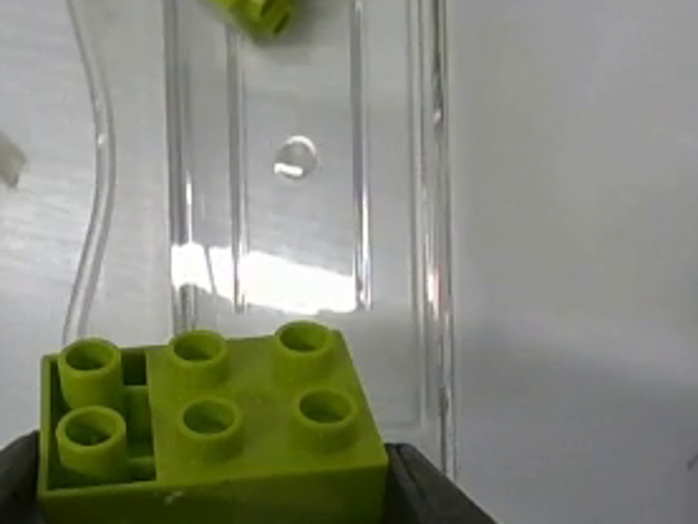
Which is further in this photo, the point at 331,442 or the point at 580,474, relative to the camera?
the point at 580,474

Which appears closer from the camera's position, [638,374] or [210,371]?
[210,371]

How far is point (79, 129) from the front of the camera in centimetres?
26.7

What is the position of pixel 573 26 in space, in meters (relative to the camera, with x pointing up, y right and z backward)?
(0.057, 0.054, -0.251)

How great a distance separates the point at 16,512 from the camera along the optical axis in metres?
0.12

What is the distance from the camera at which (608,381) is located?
0.814 ft

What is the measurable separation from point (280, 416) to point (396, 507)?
0.071 feet

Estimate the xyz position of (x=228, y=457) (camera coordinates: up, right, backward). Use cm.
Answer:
(-2.6, -1.6, -13.0)

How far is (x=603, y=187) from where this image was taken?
24.9 cm

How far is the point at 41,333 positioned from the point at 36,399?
0.02 metres

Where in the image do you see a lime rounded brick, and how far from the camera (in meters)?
(212, 459), 0.130 meters

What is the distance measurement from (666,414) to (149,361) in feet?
0.48

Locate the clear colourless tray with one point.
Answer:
(86, 69)

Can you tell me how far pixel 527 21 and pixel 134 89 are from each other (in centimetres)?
10.2

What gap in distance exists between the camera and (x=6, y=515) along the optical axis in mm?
114

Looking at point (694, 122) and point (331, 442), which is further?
point (694, 122)

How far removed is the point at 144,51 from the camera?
0.27 m

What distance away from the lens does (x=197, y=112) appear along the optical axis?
263mm

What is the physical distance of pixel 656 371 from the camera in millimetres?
247
